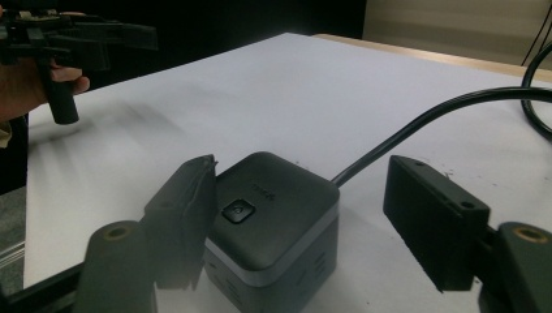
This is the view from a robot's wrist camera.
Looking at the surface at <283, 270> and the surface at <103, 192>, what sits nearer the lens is the surface at <283, 270>.
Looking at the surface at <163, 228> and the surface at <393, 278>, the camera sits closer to the surface at <163, 228>.
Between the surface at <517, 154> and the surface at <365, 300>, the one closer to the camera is the surface at <365, 300>.
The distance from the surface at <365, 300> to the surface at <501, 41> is 142.1 cm.
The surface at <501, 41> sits 113.4 cm from the camera.
